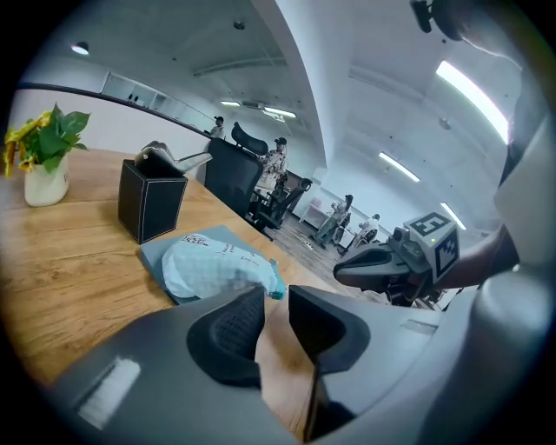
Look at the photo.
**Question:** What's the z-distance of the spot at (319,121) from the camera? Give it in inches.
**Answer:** From the viewpoint of this photo, the spot at (319,121) is 77.2 inches away.

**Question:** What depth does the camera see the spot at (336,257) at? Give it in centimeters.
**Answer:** The distance between the lens and the spot at (336,257) is 309.6 centimeters.

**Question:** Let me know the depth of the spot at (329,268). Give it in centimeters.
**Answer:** The camera sees the spot at (329,268) at a depth of 235.7 centimeters.

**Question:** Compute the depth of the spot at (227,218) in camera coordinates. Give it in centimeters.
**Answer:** From where the picture was taken, the spot at (227,218) is about 41.7 centimeters away.

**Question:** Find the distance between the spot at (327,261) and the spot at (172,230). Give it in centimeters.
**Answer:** The 3D distance between the spot at (327,261) and the spot at (172,230) comes to 287.8 centimeters.

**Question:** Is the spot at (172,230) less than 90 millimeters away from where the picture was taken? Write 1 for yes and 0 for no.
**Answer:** 0

